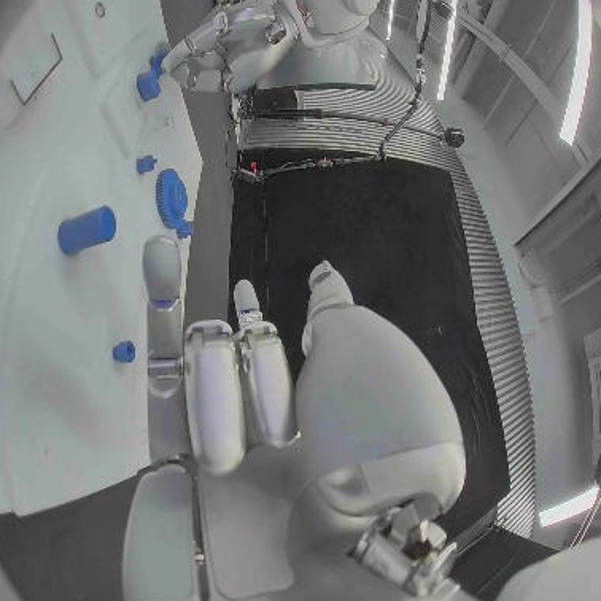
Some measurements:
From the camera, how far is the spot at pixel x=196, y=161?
29.9 cm
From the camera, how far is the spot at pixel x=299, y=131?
110.6 cm
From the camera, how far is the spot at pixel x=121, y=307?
14.2 cm
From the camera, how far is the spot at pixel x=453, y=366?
86.3 cm
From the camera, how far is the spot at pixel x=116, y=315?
13.5 cm
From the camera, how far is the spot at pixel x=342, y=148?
107.5 cm
